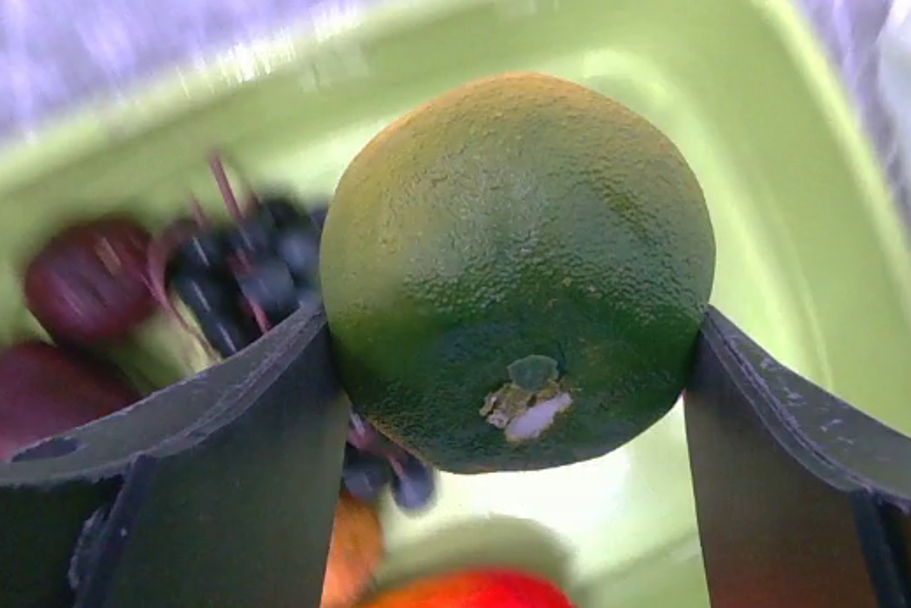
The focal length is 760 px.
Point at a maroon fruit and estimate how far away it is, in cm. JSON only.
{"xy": [86, 285], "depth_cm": 27.5}
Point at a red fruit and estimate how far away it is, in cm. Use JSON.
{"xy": [480, 605], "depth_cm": 29.4}
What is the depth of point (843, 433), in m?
0.084
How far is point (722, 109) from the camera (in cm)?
31.9
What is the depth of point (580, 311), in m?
0.115
